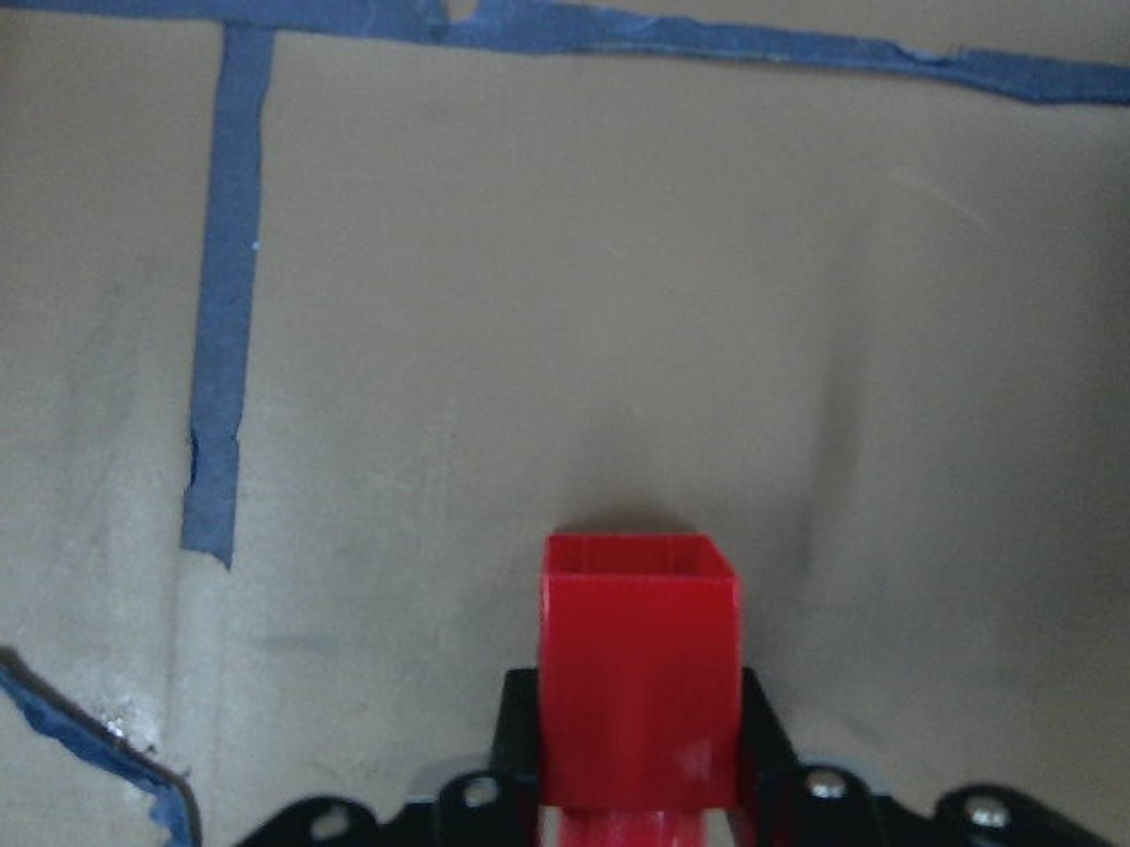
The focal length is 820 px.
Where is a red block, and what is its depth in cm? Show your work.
Pixel: (641, 625)
Edge pixels: (639, 537), (639, 810)
Span in the image = 810 - 537 = 273 px
Real span ~ 4.5 cm
Depth = focal length * real span / span in the image = 820 * 4.5 / 273 = 13.5 cm
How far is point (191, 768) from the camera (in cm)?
16.4
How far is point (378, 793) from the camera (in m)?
0.163
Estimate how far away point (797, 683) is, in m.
0.161
